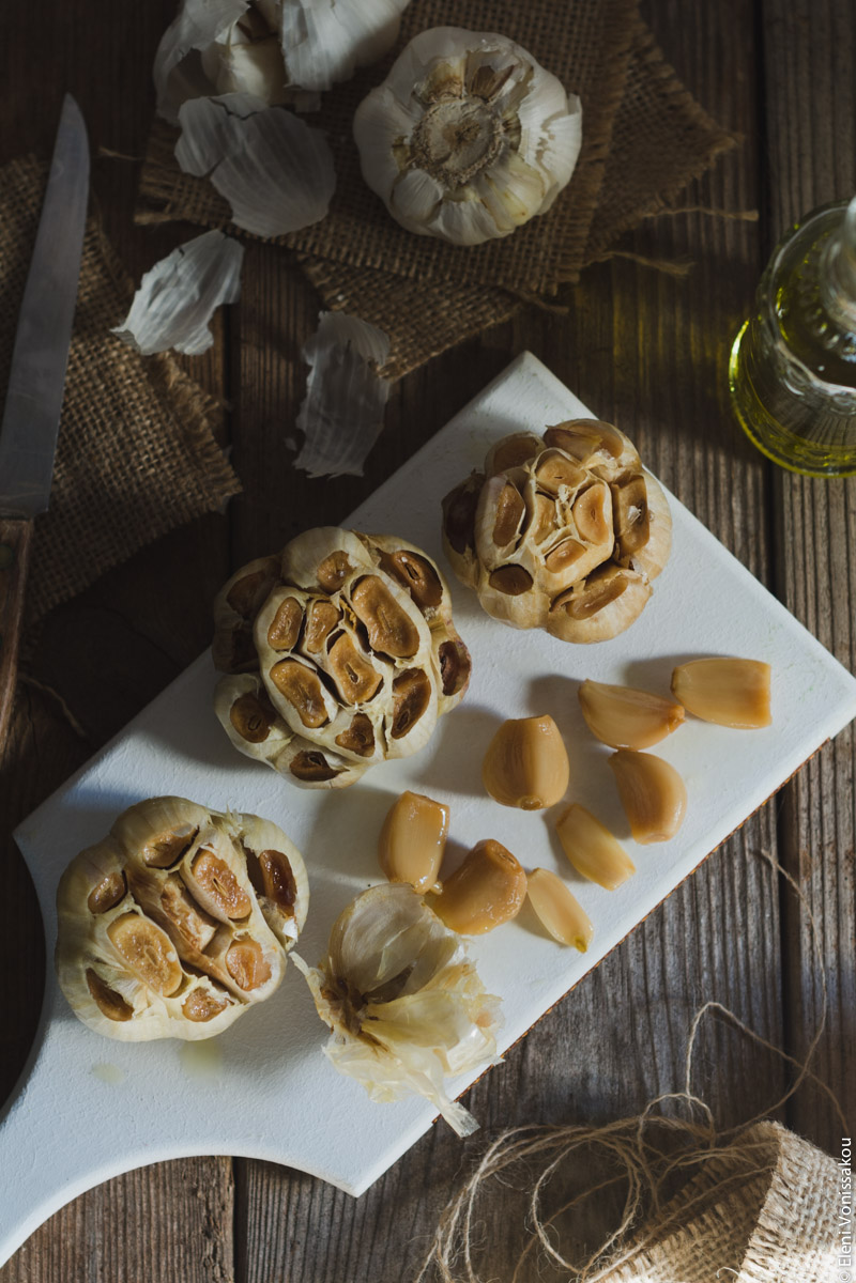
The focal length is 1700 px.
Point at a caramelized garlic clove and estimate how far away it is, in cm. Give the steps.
Position in the image: (628, 714)
Endpoints: (580, 704), (679, 725)
Size in the image = sqrt((679 - 580)^2 + (725 - 704)^2) = 101 px
Physical size ≈ 2.5 cm
Depth = focal length * physical size / size in the image = 1700 * 2.5 / 101 = 42.1 cm
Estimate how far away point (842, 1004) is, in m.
0.442
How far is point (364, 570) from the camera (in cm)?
38.6
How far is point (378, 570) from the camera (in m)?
0.388
